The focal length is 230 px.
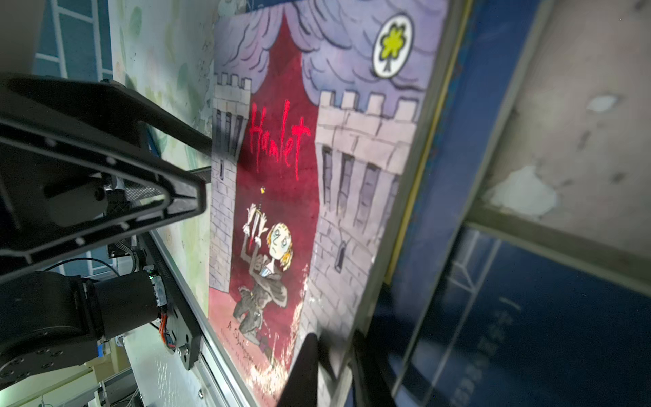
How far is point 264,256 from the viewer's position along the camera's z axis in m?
0.115

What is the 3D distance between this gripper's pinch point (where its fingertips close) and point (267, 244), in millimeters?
50

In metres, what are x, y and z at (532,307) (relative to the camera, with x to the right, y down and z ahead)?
(0.055, 0.024, 0.062)

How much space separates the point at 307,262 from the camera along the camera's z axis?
9.4cm

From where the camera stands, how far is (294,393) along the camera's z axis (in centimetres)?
6.8

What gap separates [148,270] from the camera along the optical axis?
286mm

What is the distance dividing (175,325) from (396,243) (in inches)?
12.01

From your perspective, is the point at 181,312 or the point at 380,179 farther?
the point at 181,312

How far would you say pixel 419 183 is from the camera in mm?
72

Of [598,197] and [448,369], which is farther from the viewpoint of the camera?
[448,369]

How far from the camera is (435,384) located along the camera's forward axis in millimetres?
82

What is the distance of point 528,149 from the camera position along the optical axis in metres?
0.065

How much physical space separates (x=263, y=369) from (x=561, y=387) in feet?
0.427

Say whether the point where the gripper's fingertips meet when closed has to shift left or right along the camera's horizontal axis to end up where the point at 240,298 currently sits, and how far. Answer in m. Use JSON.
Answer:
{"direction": "left", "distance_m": 0.052}

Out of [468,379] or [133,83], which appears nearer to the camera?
[468,379]

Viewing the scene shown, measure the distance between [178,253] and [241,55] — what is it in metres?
0.232

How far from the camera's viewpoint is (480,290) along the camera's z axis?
0.227ft

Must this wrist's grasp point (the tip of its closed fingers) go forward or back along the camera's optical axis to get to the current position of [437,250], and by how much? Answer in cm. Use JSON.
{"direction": "back", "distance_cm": 2.0}

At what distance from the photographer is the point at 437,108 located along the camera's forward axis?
6.6 centimetres

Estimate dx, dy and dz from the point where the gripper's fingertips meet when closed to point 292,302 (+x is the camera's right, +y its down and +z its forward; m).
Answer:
(-0.016, -0.013, 0.009)

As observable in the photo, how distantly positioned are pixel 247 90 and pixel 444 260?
10.7 cm

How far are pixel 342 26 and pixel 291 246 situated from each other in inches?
3.03

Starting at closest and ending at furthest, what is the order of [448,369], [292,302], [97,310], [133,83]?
[448,369], [292,302], [97,310], [133,83]

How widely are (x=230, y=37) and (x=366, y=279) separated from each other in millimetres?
122

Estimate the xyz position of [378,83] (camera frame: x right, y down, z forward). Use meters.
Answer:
(0.014, -0.036, 0.068)

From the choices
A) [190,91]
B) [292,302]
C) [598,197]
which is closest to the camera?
[598,197]

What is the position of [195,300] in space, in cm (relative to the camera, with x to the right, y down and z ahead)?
(-14.7, 8.9, 24.9)
